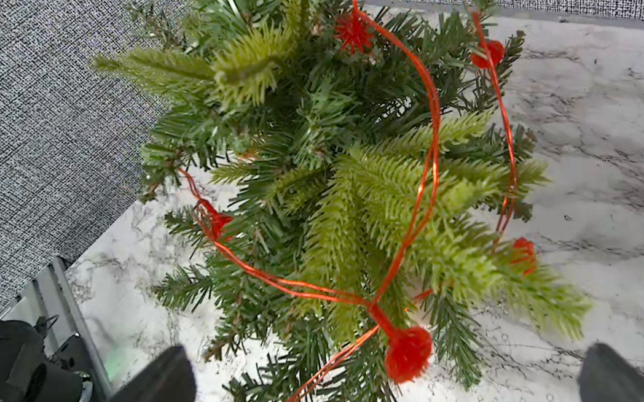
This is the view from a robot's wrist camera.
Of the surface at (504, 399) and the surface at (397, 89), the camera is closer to the surface at (397, 89).
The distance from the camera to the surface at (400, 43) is 19.2 cm.
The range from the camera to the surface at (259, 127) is 20.0 cm.
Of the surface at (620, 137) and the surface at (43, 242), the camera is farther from the surface at (43, 242).
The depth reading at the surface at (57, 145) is 77.5 cm.
